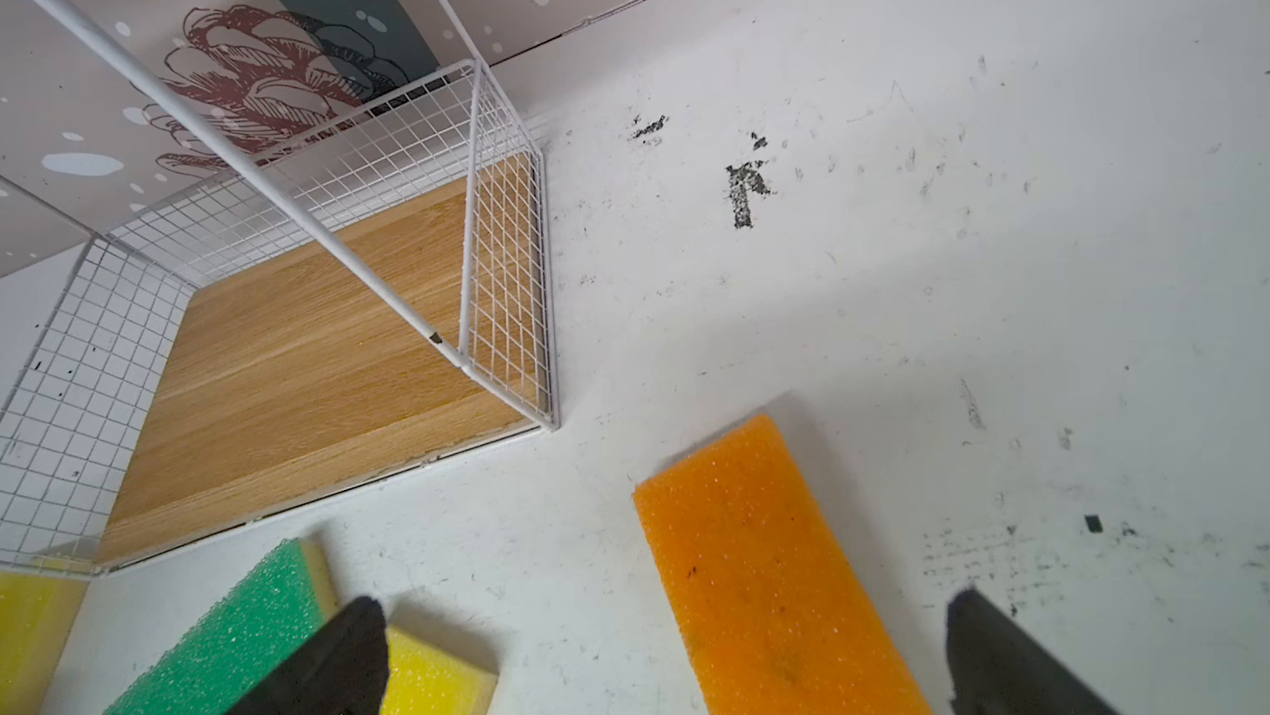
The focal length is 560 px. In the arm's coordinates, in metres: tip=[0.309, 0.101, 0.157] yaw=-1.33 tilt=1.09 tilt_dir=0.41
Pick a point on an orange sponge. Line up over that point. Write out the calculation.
Orange sponge: at (785, 612)
Spot straight below the gripper: (770, 663)
Gap right in the image ≈ 0.007 m
Gap up in the image ≈ 0.015 m
Image right, in the arm's axes = (cos(yaw), sin(yaw)) = (cos(-1.33), sin(-1.33)) = (0.238, -0.971)
Image up, in the arm's axes = (-sin(yaw), cos(yaw)) = (0.971, 0.238)
Move = gap right × image right + gap up × image up = 0.007 × (0.238, -0.971) + 0.015 × (0.971, 0.238) = (0.016, -0.003) m
Goal = tip + move = (0.309, 0.101) + (0.016, -0.003) = (0.325, 0.098) m
Length of the move = √(0.016² + (-0.003)²) = 0.016 m
Lined up before the move (within 0.02 m)? 0.016 < 0.02, so yes
